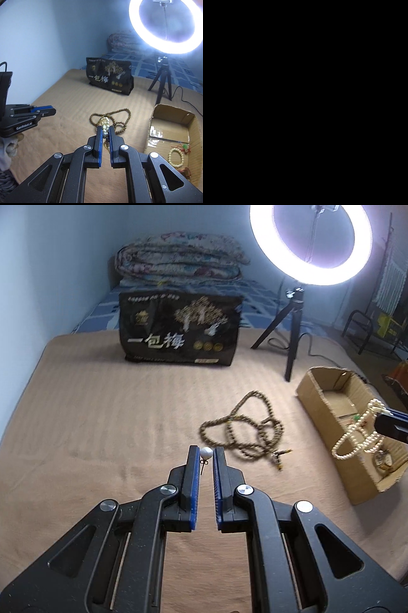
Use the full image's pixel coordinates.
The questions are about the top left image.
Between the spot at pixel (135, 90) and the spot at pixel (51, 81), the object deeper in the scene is the spot at pixel (51, 81).
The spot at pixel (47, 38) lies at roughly 42.6 centimetres from the camera.
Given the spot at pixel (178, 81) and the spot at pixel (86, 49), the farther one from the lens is the spot at pixel (86, 49).
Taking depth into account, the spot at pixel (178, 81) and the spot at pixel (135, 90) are 36.7 centimetres apart.
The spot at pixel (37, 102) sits 45.2 centimetres from the camera.
